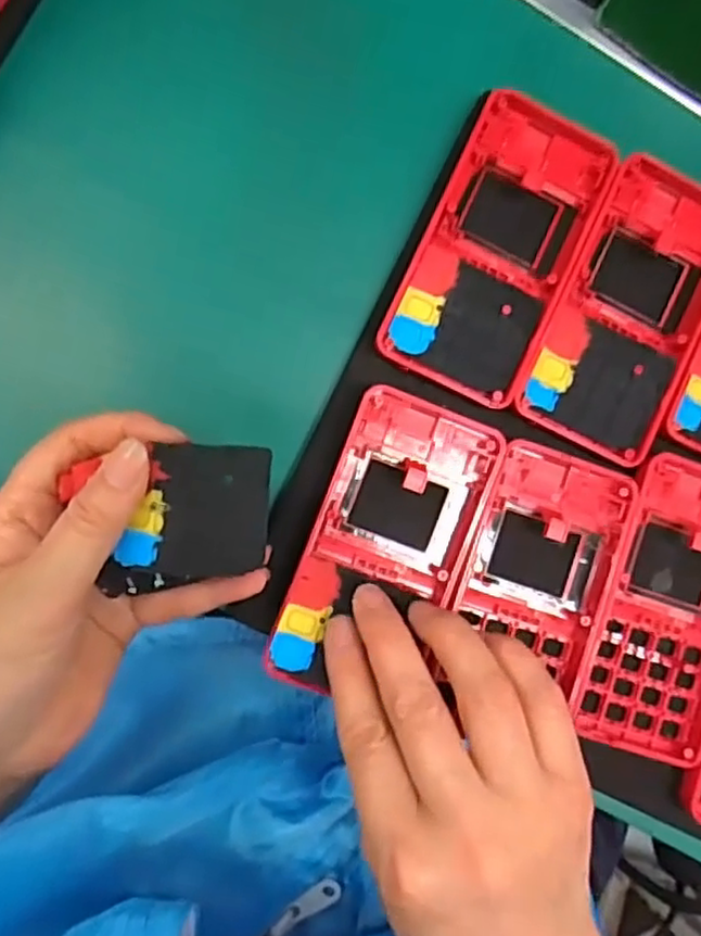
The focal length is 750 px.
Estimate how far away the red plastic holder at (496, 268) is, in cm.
31.8
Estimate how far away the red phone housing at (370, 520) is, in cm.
30.2
